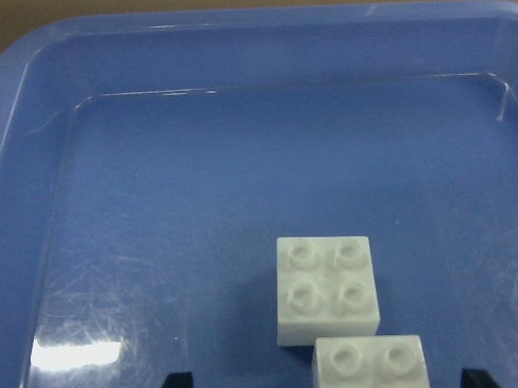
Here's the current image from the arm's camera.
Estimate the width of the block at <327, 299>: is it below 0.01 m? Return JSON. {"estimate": false}
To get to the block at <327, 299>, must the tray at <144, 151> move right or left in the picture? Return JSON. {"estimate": "right"}
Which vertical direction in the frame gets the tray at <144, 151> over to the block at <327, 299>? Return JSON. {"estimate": "down"}
